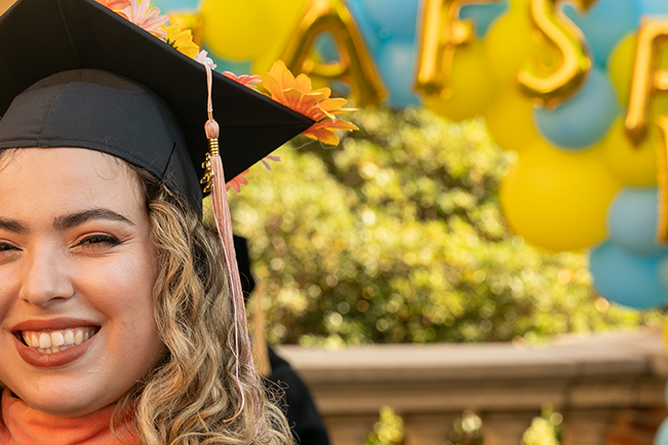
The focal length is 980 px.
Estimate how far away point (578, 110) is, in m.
2.842
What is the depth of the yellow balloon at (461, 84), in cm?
296.7
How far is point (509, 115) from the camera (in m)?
3.025
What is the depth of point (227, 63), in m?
3.053
